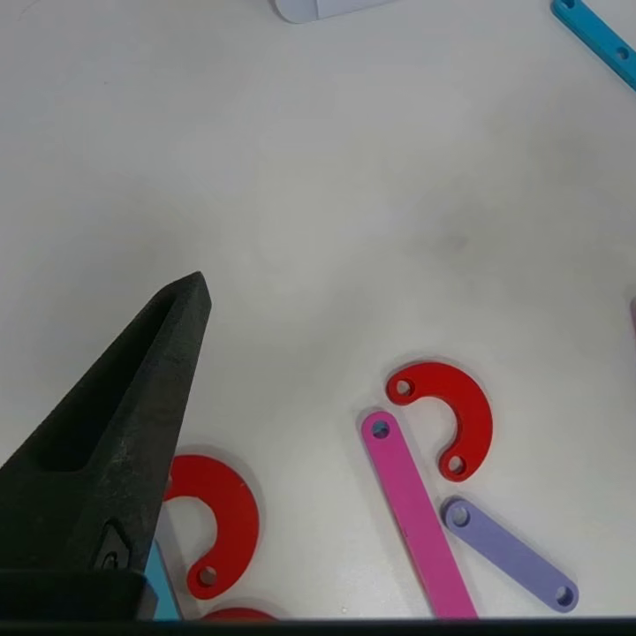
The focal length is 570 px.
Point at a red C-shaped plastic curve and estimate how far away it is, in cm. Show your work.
Position in the image: (203, 480)
Endpoints: (197, 455), (232, 584)
Size in pixels = sqrt((232 - 197)^2 + (584 - 455)^2) = 134 px
Actual size: about 6.5 cm
Depth = focal length * actual size / size in pixels = 570 * 6.5 / 134 = 27.6 cm
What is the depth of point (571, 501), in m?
0.32
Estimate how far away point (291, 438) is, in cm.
30.1
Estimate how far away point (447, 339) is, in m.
0.33
